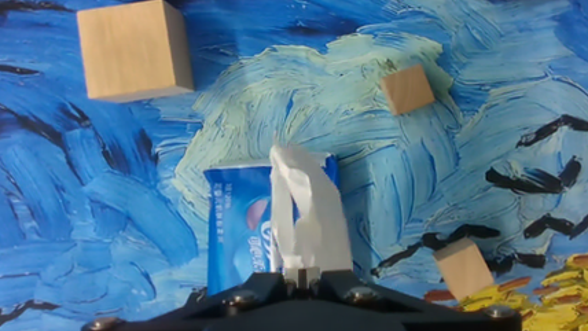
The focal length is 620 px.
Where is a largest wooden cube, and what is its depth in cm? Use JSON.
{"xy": [133, 37], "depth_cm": 41.2}
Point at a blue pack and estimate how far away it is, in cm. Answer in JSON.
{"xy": [241, 228], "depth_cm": 41.0}
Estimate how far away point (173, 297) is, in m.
0.458
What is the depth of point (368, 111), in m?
0.463
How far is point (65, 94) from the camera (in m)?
0.465
